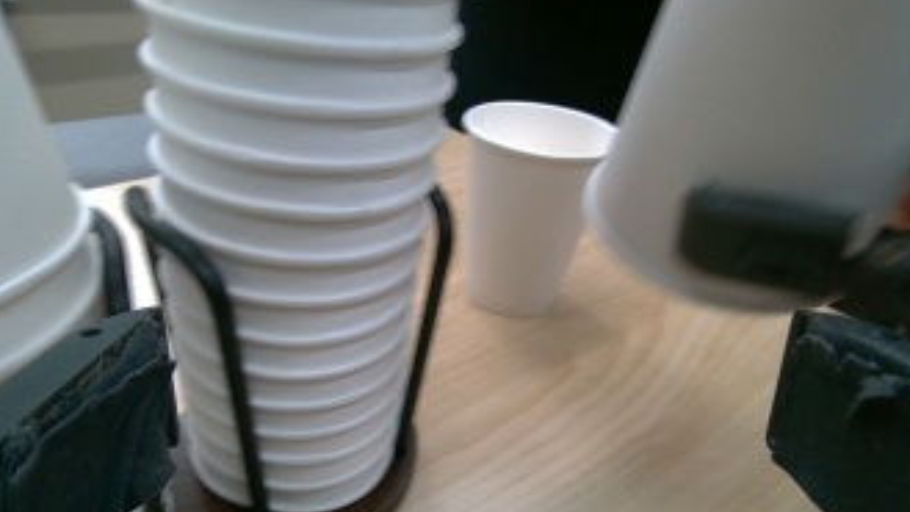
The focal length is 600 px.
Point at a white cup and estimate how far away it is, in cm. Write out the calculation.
Location: (510, 250)
Edge pixels: (537, 103), (537, 314)
Apparent size = 314 − 103 = 211 px
True size ≈ 12.9 cm
Distance = focal length × true size / apparent size = 600 × 12.9 / 211 = 36.7 cm
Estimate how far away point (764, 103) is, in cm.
14.2
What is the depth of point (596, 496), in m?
0.266
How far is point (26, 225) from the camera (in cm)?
12.7
